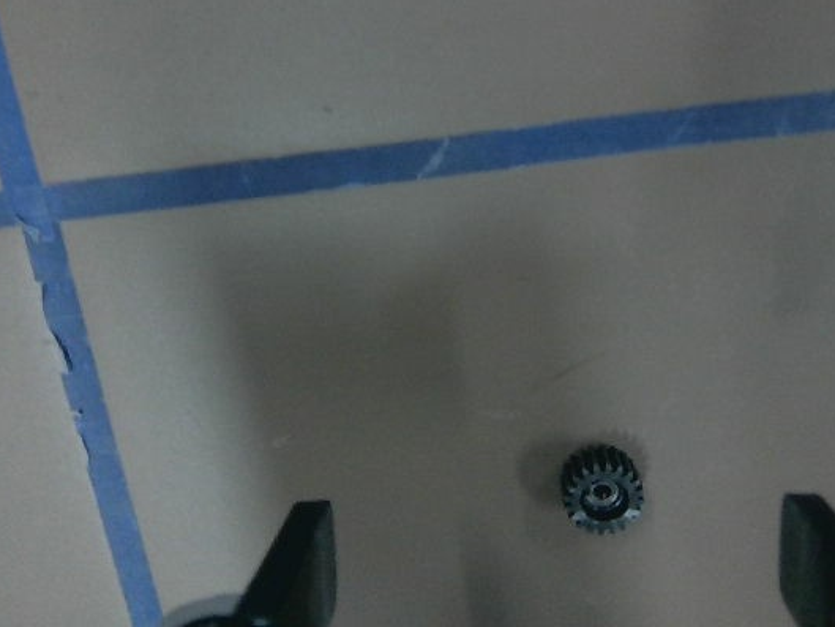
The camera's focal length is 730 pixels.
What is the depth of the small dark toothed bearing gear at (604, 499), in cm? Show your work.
Physical span ≈ 2.3 cm
Edge pixels: (587, 447), (615, 530)
Apparent span = √((615 - 587)² + (530 - 447)²) = 88 px
Distance = focal length · physical span / apparent span = 730 · 2.3 / 88 = 19.1 cm
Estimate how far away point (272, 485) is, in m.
0.207
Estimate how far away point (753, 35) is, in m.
0.177
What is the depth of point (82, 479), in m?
0.206
